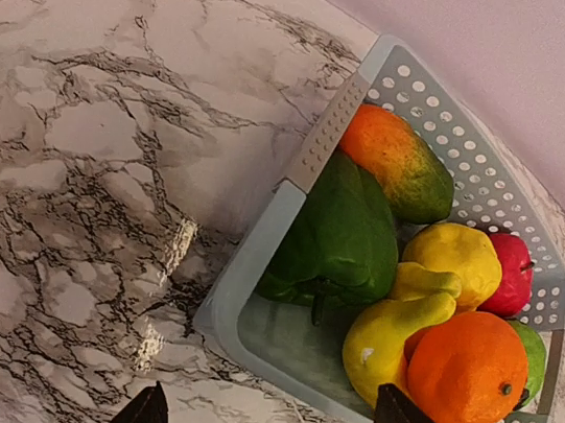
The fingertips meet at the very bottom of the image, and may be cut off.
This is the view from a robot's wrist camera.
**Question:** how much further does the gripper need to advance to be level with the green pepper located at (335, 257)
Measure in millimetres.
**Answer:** 70mm more.

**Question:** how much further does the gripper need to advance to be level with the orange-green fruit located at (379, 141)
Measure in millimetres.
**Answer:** 144mm more.

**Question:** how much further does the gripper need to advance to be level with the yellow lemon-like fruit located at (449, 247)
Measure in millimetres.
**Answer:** 123mm more.

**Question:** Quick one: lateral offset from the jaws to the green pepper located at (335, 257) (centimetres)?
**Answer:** It's 2.9cm to the right.

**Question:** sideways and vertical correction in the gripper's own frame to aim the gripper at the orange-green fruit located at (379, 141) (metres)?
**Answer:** You'd move 0.068m to the right and 0.047m up.

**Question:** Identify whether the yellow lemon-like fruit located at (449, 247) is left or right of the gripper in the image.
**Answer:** Going by the photo, right.

